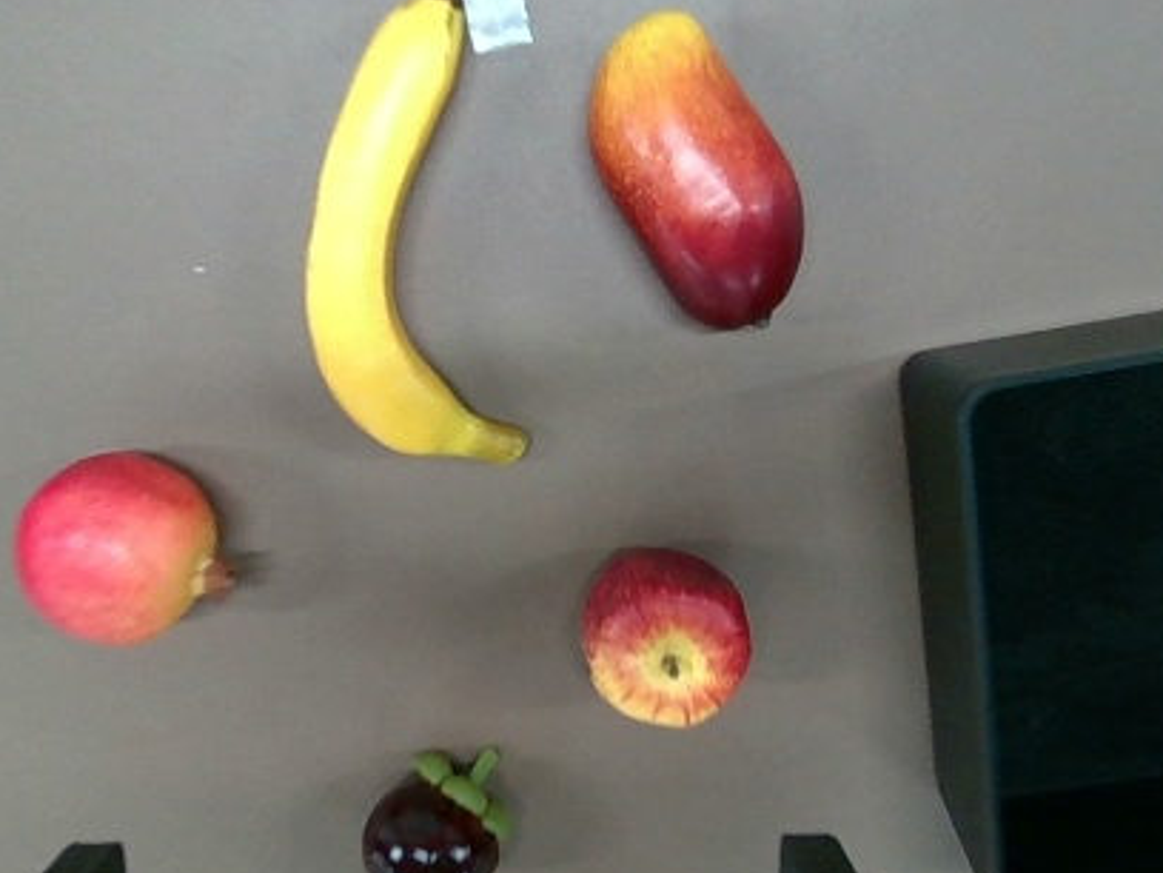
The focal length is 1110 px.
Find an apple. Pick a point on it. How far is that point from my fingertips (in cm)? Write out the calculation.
Where the fingertips would meet: at (461, 864), depth ~ 16.4 cm
Apple: at (665, 631), depth ~ 43.8 cm
Forward = object depth - fingertip depth = 43.8 - 16.4 = 27.4 cm
Right of the fingertips ~ 6.4 cm
Down from the fingertips ~ 1.1 cm
Distance = sqrt(forward**2 + right**2 + down**2) = sqrt(27.4**2 + 6.4**2 + 1.1**2) = 28.2 cm
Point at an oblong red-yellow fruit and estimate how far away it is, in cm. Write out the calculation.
Location: (696, 169)
Opposite edges: (615, 41), (777, 304)
Apparent span = sqrt((777 - 615)**2 + (304 - 41)**2) = 309 px
True span ~ 11.5 cm
Depth = focal length * true span / apparent span = 1110 * 11.5 / 309 = 41.3 cm
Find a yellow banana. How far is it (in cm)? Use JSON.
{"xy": [380, 378], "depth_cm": 44.2}
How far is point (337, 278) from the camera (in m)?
0.43
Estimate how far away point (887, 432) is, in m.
0.48
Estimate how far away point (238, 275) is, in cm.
46.4
